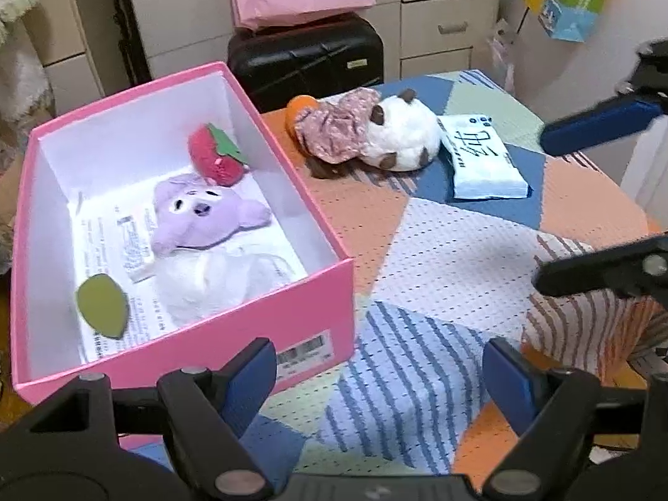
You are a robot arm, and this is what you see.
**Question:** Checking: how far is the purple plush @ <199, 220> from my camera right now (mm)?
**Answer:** 362 millimeters

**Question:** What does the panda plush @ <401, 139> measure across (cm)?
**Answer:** 7.2 centimeters

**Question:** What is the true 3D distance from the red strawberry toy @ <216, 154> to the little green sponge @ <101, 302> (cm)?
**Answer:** 17.3 centimeters

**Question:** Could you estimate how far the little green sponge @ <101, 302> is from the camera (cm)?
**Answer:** 31.1 centimeters

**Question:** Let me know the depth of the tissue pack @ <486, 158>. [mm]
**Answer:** 438 millimeters

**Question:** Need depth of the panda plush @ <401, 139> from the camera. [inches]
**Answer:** 16.4 inches

